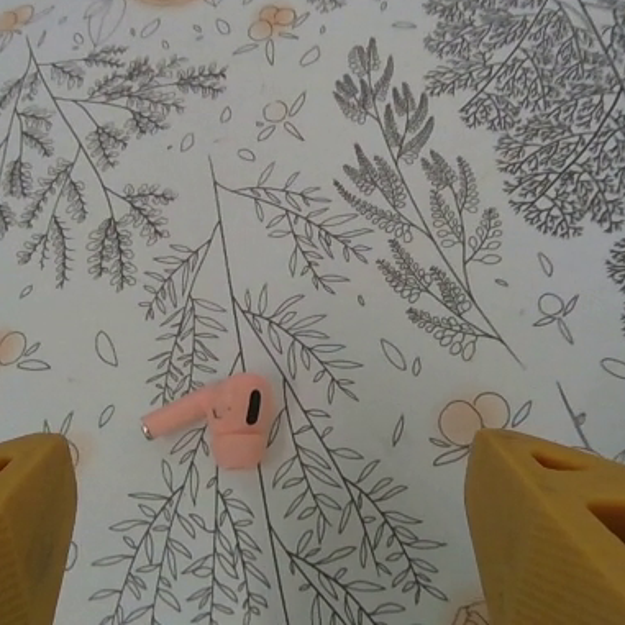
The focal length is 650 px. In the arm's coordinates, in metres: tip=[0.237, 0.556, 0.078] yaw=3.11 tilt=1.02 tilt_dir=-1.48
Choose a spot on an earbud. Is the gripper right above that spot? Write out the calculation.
Earbud: pixel (235, 404)
Going straight down, the gripper lands at: (325, 519)
Error right in the picture ≈ -0.018 m
Error up in the picture ≈ 0.023 m
Picture right, in the arm's axes = (cos(yaw), sin(yaw)) = (cos(3.11), sin(3.11)) = (-1.000, 0.032)
Picture up, in the arm's axes = (-sin(yaw), cos(yaw)) = (-0.032, -1.000)
Move = error right × picture right + error up × picture up = -0.018 × (-1.000, 0.032) + 0.023 × (-0.032, -1.000) = (0.017, -0.024) m
Goal = tip + move = (0.237, 0.556) + (0.017, -0.024) = (0.254, 0.532) m
Length of the move = √(0.017² + (-0.024)²) = 0.029 m
Lined up (within 0.02 m)? 0.029 ≥ 0.02, so no
